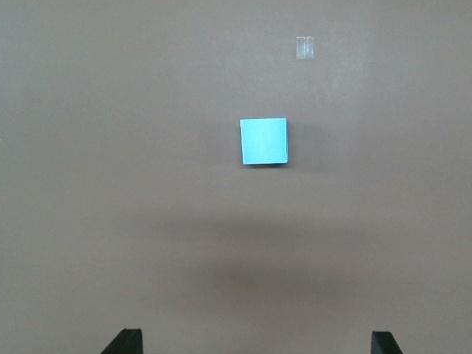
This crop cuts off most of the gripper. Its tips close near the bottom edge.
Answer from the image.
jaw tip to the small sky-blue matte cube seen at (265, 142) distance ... 387mm
